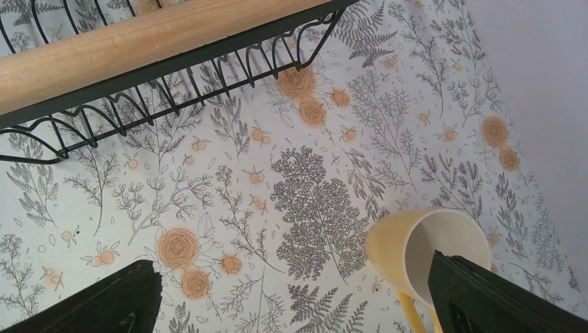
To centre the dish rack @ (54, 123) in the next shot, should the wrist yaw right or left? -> left
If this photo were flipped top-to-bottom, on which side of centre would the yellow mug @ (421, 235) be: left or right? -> right
